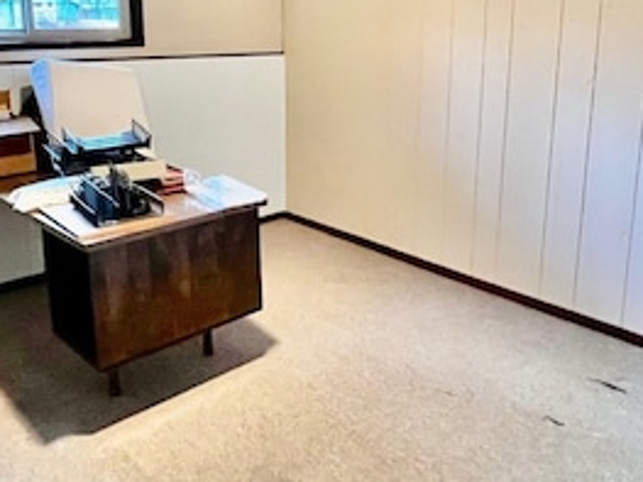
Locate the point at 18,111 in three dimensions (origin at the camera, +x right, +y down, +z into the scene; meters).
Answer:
(-1.56, -0.68, 3.08)

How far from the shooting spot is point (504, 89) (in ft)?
10.2

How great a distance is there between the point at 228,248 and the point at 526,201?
155 centimetres

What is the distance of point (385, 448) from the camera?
2239 mm

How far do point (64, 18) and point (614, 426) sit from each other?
3215 mm

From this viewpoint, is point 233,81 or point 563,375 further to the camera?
point 233,81

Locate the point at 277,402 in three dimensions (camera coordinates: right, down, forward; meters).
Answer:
(-0.17, 0.58, 2.47)

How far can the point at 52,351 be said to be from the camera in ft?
9.14

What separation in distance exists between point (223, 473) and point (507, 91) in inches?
85.6

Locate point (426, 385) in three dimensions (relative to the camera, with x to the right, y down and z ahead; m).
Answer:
(0.41, 0.55, 2.60)

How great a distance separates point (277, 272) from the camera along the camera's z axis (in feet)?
12.1

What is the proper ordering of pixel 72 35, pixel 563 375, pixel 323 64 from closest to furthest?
1. pixel 563 375
2. pixel 72 35
3. pixel 323 64

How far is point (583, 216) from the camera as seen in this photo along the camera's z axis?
2.97 m

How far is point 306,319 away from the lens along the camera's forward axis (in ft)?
10.3

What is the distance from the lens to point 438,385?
2.61 metres

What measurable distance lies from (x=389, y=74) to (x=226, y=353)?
1.88 metres

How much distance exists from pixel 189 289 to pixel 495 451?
48.5 inches

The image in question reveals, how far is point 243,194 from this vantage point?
259 cm

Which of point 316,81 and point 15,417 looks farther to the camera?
point 316,81

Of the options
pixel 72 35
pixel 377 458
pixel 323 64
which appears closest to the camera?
pixel 377 458

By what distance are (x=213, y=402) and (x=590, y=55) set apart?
7.15ft

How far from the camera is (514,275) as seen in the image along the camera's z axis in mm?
3312
